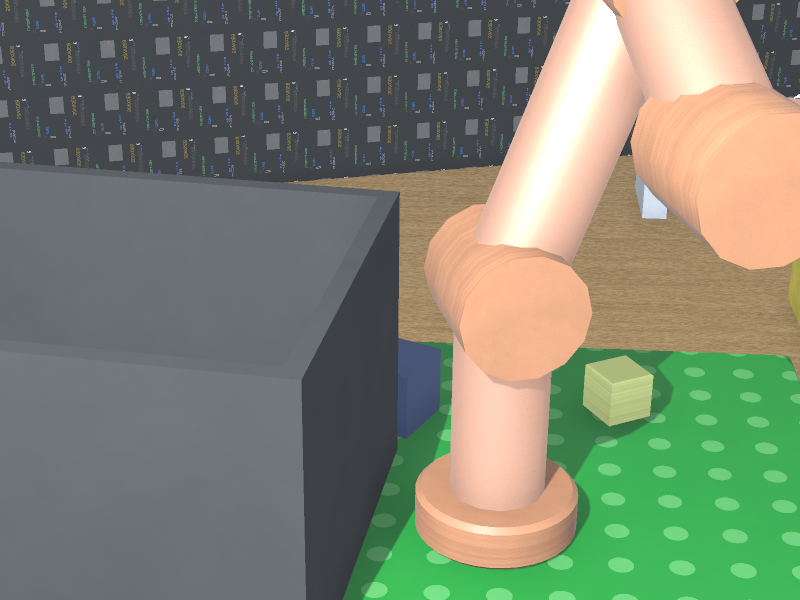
To grasp the block near <617, 390>, the gripper must open about 0.06 m.
The block near <617, 390> lies at roughly 1.20 m from the camera.
